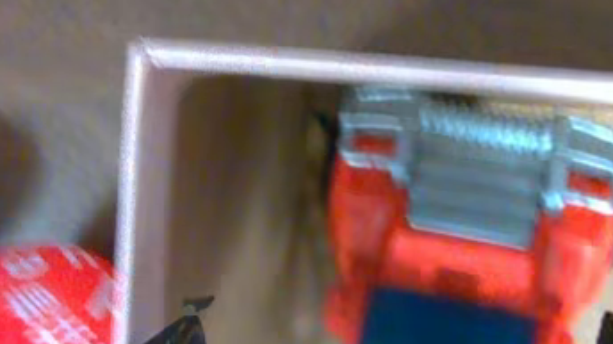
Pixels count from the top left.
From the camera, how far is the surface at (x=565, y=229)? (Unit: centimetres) The distance between the lens and the surface at (x=565, y=229) is 10.1cm.
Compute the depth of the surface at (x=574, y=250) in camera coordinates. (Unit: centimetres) The range from the camera to the surface at (x=574, y=250) is 10.2cm.
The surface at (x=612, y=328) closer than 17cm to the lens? yes
